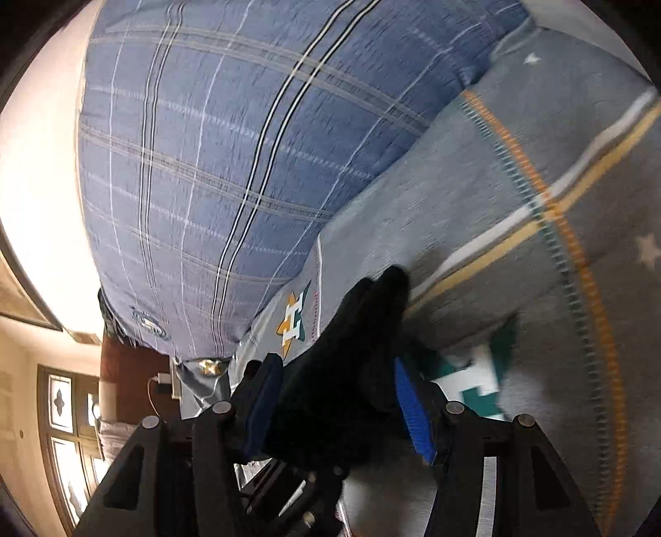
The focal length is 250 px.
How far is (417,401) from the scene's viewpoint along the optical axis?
83 millimetres

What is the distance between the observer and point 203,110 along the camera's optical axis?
0.181 metres

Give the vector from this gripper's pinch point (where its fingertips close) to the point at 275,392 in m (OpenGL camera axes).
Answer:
(-0.026, -0.006, 0.031)

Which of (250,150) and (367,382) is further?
(250,150)

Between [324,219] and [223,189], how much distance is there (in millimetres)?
131

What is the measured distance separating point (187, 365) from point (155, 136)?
2.429ft

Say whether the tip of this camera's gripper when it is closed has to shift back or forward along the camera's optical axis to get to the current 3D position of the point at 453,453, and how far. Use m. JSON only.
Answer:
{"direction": "back", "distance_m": 0.076}

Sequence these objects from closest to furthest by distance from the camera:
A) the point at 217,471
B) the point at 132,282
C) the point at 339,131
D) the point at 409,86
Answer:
1. the point at 217,471
2. the point at 409,86
3. the point at 339,131
4. the point at 132,282

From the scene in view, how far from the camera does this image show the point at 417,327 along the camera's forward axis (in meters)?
0.160

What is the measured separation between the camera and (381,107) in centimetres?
18.5

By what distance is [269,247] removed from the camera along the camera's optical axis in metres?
0.342

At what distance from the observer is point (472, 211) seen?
0.134 metres

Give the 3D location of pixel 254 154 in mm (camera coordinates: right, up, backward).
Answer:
(-82, 141, -225)

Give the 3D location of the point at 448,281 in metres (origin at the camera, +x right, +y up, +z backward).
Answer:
(0.070, 0.006, -0.144)

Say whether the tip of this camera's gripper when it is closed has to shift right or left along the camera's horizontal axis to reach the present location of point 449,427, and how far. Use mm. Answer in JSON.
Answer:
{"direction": "right", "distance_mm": 36}

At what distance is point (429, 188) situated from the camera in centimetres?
16.5

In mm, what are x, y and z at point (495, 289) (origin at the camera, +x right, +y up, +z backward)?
(87, 1, -117)

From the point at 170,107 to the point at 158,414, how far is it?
99.8 centimetres

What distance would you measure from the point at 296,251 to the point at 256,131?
0.185 metres

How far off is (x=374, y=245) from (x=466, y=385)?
0.133m

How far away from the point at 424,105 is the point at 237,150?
193 millimetres

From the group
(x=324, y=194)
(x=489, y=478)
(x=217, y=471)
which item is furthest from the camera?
(x=324, y=194)

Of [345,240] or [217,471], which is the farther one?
[345,240]

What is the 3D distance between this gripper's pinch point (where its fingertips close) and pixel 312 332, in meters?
0.155

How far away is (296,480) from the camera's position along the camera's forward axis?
13.9 centimetres

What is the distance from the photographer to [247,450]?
0.062 meters

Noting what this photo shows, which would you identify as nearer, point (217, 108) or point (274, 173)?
point (217, 108)
